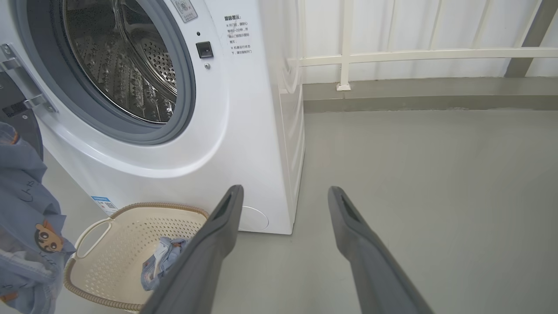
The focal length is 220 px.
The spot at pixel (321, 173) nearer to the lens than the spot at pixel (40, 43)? no
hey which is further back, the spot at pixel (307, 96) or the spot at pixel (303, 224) spot at pixel (307, 96)
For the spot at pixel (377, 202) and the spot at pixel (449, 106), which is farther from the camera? spot at pixel (449, 106)
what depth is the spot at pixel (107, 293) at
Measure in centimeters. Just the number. 45.1
